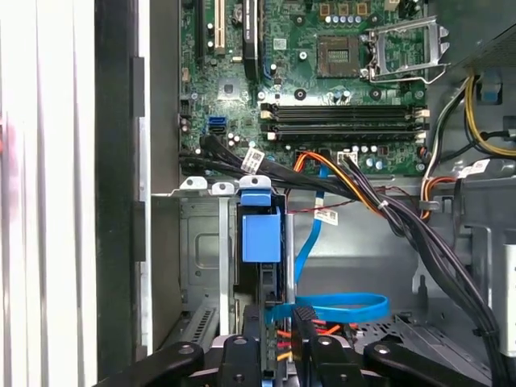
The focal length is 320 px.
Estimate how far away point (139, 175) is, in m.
0.17
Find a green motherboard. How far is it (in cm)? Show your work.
Position in the image: (312, 60)
Edges: (181, 87), (424, 87)
Size in the image = 424 - 181 = 243 px
True size ≈ 24.3 cm
Distance from the camera = focal length · true size / size in the image = 320 · 24.3 / 243 = 32.0 cm
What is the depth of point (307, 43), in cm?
32.0
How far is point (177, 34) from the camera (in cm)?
31.9
